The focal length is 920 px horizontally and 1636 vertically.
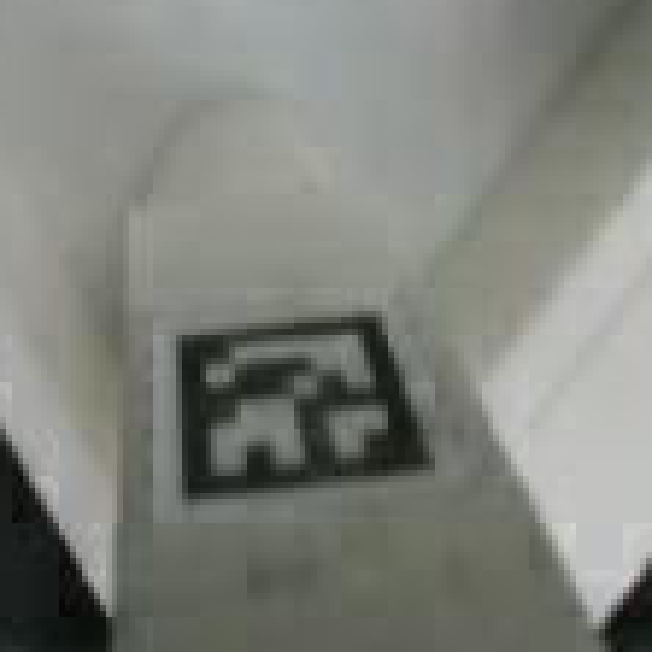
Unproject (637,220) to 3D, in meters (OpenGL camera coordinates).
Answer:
(0.039, 0.008, -0.122)

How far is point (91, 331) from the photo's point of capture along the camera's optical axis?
135 mm

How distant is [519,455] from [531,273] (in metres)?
0.014

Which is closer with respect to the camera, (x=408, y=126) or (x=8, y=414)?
(x=8, y=414)

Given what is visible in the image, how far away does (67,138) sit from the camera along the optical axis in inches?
5.21

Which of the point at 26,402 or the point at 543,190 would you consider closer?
the point at 26,402

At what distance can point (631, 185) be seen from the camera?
12.1cm

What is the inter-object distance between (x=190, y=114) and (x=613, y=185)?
0.059 m

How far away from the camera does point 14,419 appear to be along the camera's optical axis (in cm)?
11.3

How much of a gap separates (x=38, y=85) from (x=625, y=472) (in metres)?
0.087

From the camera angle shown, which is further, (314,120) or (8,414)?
(314,120)

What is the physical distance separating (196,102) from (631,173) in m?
0.060

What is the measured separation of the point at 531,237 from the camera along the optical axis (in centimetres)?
13.2

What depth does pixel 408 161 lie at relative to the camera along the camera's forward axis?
0.142m

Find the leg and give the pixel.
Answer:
(296,408)

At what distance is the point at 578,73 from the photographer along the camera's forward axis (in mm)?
144

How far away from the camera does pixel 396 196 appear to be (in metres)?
0.143

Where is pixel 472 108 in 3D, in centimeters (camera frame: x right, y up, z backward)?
(2.2, 1.9, -14.2)
